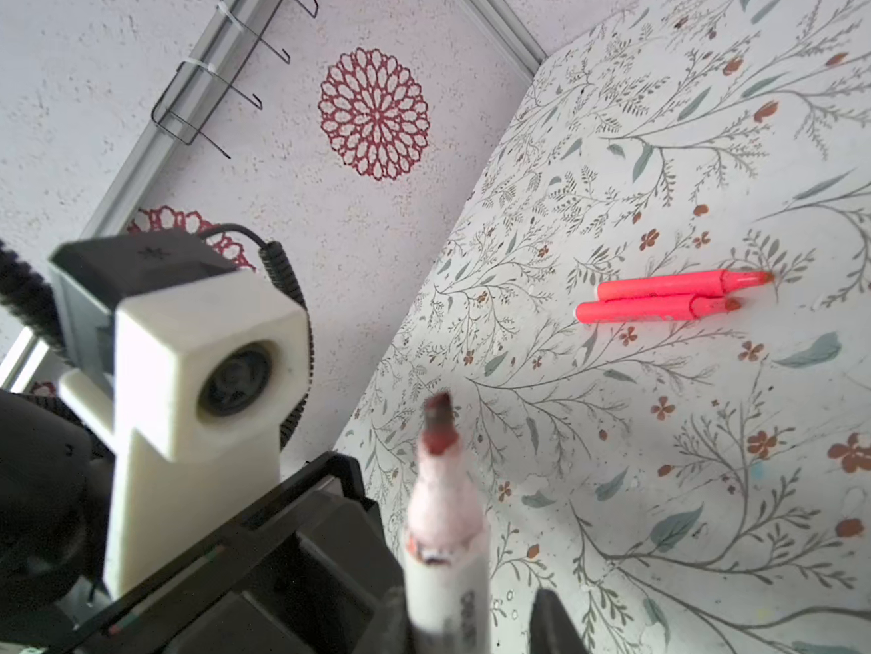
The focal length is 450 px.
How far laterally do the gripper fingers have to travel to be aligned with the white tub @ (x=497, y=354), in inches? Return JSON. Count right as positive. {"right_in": null}
Give the pixel coordinates of any pink-red pens. Return JSON. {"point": [667, 305]}
